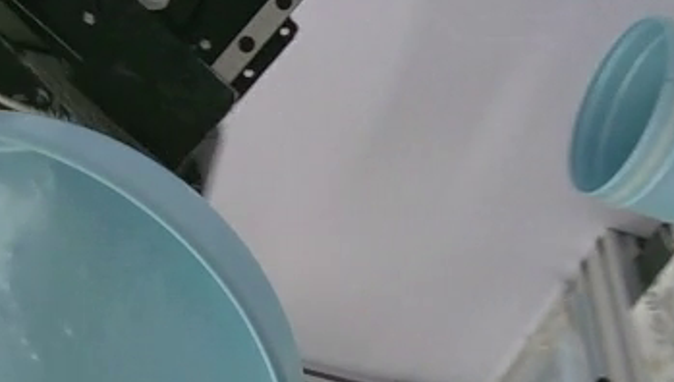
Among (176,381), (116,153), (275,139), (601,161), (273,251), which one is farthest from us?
(273,251)

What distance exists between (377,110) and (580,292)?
0.27m

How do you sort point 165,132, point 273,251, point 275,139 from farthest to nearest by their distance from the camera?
1. point 273,251
2. point 275,139
3. point 165,132

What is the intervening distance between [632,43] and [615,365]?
1.011ft

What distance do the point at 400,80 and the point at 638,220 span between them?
25.8 cm

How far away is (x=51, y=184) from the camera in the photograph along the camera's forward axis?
14.4 cm

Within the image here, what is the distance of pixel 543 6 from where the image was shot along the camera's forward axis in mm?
668

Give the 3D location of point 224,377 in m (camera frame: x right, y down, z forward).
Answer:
(-0.021, 0.035, 0.153)

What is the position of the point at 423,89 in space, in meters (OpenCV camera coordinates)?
(0.072, -0.082, 0.721)

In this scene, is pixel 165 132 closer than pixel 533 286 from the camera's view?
Yes

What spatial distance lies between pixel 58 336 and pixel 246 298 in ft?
0.16

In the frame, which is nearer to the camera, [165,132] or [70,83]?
[70,83]

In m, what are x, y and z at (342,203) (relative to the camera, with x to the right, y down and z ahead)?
(0.005, 0.014, 0.799)

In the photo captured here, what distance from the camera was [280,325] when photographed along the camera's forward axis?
0.458ft

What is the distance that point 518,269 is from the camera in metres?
0.83

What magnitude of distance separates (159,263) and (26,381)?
1.69 inches

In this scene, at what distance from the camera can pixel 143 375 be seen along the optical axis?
0.16 metres

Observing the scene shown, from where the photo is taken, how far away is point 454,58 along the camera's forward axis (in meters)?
0.70

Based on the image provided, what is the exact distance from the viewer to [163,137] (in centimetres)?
30.5

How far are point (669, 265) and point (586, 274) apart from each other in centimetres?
13.9

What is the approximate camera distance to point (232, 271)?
13.2cm

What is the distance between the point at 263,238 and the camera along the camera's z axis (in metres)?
0.83

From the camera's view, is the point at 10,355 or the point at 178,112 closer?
the point at 10,355
